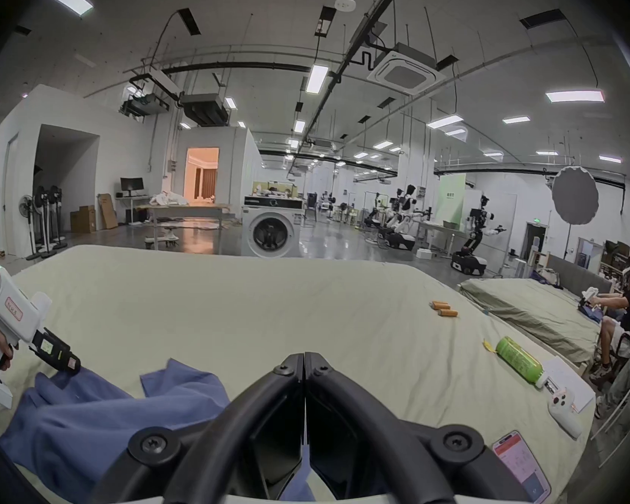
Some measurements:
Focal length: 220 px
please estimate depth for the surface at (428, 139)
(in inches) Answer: I'd estimate 242.4in.
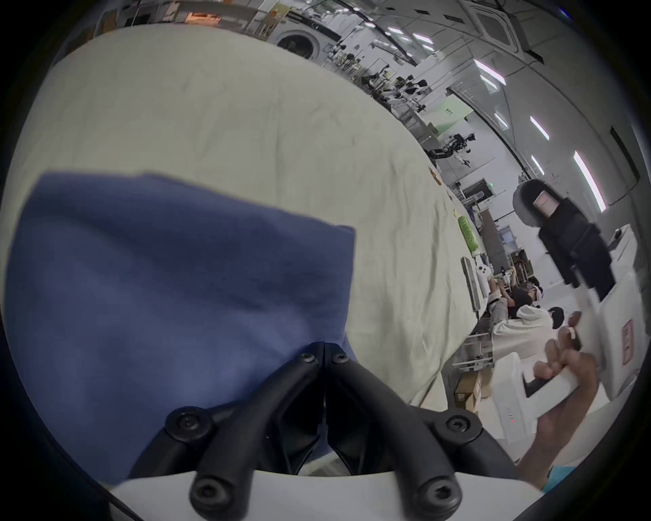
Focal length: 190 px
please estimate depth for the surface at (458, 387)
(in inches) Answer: I'd estimate 52.9in.
